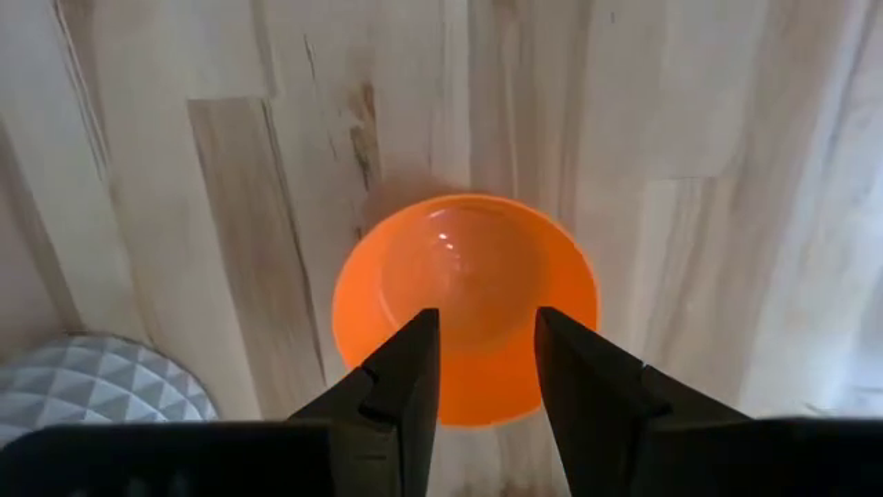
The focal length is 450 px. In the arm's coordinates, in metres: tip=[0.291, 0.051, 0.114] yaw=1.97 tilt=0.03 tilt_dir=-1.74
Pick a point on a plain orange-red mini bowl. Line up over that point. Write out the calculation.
Plain orange-red mini bowl: at (467, 254)
Where the gripper would land: (478, 208)
Gap right in the picture ≈ -0.005 m
Gap up in the picture ≈ -0.026 m
Picture right, in the arm's axes = (cos(yaw), sin(yaw)) = (cos(1.97), sin(1.97)) = (-0.389, 0.921)
Picture up, in the arm's axes = (-sin(yaw), cos(yaw)) = (-0.921, -0.389)
Move = gap right × picture right + gap up × picture up = -0.005 × (-0.389, 0.921) + (-0.026) × (-0.921, -0.389) = (0.026, 0.006) m
Goal = tip + move = (0.291, 0.051) + (0.026, 0.006) = (0.317, 0.057) m
Distance to move = √(0.026² + 0.006²) = 0.027 m
Lined up before moving (within 0.02 m)? 0.027 ≥ 0.02, so no
